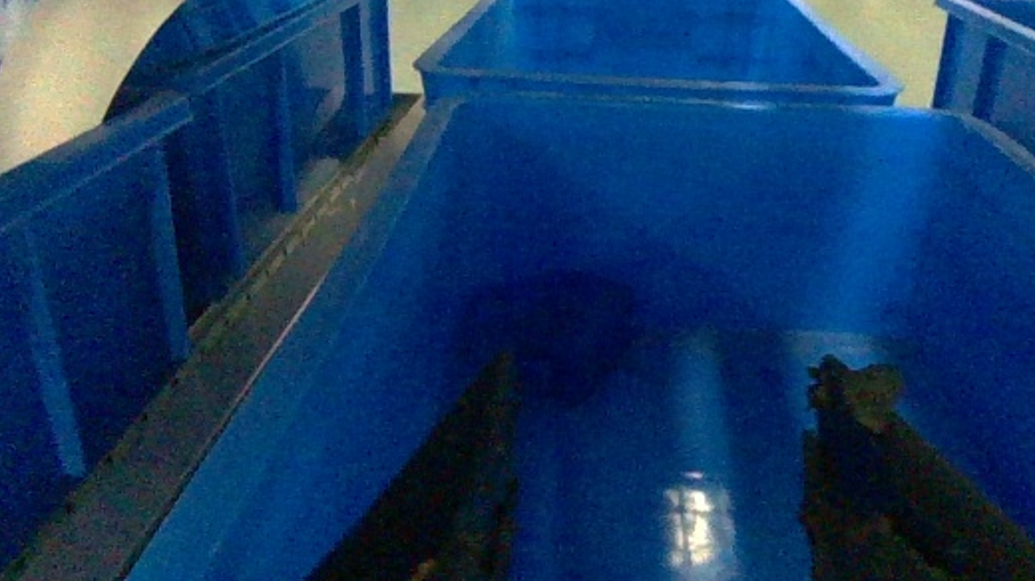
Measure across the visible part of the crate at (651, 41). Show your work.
Physical size ≈ 32.4 cm
Edges: (438, 41), (842, 41)
Size in the image = 842 - 438 = 404 px
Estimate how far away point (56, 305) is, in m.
0.365
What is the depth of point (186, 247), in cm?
50.2
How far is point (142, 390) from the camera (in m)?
0.446
